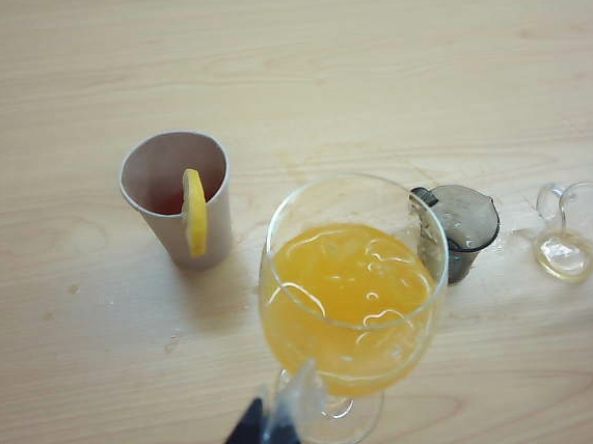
Prompt: I'd like to know which is nearer the camera: the surface at column 473, row 174 or the surface at column 475, row 290.
Response: the surface at column 475, row 290

Prompt: Estimate the camera's range to the surface at column 288, row 25. (Unit: m)
Response: 0.56 m

Prompt: Which is the more distant of the surface at column 585, row 34 and the surface at column 5, row 249?
Response: the surface at column 585, row 34

